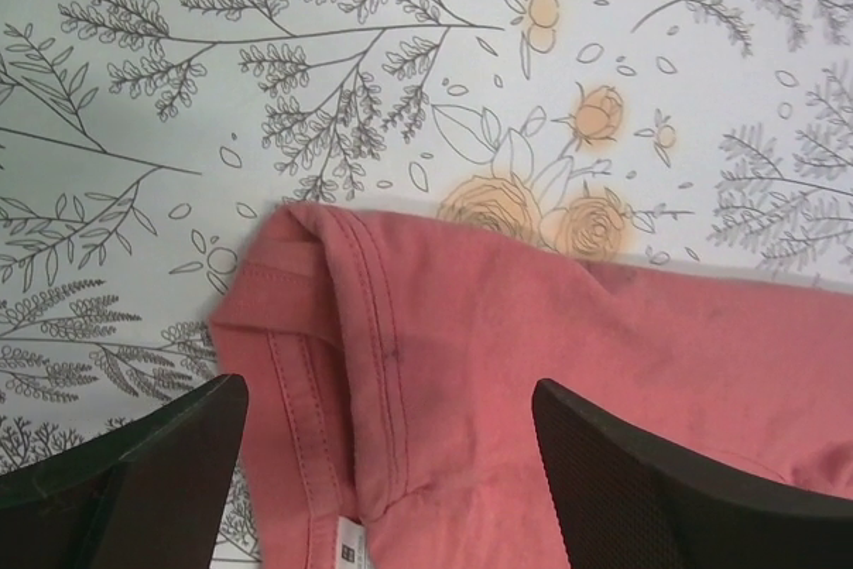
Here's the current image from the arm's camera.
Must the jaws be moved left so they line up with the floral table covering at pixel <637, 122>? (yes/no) No.
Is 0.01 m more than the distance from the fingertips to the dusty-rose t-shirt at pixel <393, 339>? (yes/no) No.
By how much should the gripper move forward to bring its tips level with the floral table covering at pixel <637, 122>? Around 0.09 m.
